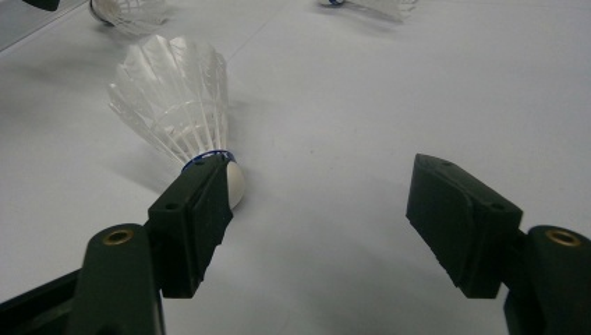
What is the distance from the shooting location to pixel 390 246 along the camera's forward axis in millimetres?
122

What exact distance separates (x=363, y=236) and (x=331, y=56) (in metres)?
0.134

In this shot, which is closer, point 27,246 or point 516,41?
point 27,246

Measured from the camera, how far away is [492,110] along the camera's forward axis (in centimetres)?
15.9

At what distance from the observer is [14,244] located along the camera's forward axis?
150 mm

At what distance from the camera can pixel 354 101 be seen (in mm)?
178

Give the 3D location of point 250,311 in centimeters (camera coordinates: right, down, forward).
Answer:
(-1.7, 5.5, 11.4)

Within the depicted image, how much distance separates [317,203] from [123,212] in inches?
3.85

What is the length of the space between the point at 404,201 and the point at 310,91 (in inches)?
3.63

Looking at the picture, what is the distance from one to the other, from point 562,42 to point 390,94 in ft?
0.371

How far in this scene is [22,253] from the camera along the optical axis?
0.146m

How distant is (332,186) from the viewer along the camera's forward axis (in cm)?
14.4

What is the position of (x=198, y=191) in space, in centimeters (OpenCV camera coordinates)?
(-2.3, 0.6, 7.3)

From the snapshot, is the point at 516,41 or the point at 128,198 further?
the point at 516,41

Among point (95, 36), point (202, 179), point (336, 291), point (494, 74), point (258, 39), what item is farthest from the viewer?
point (95, 36)

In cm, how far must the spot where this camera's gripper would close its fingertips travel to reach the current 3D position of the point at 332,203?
2.9

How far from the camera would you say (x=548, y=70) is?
171mm

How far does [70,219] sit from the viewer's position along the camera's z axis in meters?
0.155

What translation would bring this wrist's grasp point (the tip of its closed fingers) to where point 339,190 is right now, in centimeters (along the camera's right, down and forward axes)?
(1.2, 0.4, 2.9)

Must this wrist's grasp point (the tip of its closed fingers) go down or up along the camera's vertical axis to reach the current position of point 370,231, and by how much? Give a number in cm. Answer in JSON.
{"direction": "down", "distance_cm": 2.0}

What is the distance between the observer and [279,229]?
134 mm

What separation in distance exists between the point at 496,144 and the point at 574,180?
0.032 m

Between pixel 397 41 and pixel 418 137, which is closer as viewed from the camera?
pixel 418 137

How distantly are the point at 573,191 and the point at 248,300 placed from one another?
14.0cm

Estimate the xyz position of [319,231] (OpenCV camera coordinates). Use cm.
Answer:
(1.1, 2.7, 13.0)

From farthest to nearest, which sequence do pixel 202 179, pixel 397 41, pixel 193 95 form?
1. pixel 397 41
2. pixel 193 95
3. pixel 202 179

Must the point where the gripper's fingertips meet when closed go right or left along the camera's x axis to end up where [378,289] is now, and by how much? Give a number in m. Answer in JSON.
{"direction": "right", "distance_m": 0.022}
